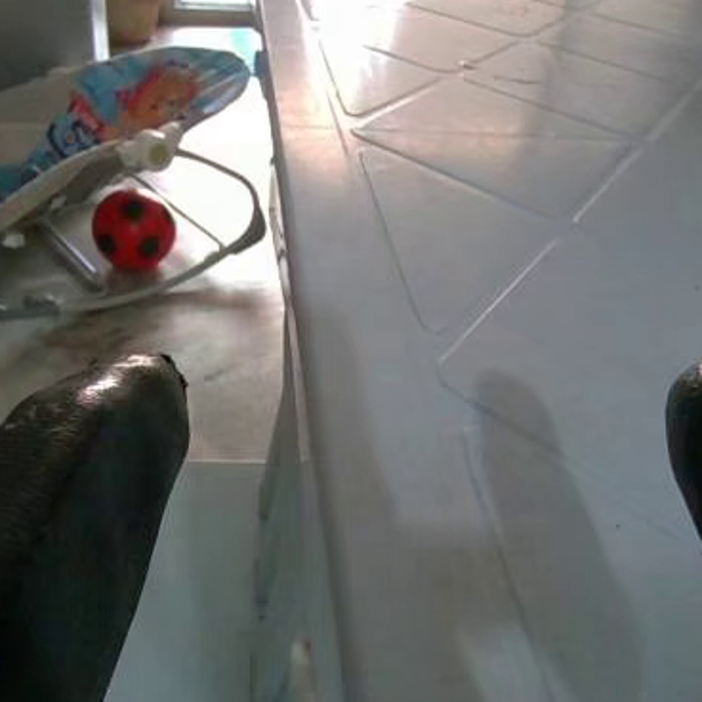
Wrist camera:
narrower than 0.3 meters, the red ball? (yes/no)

Yes

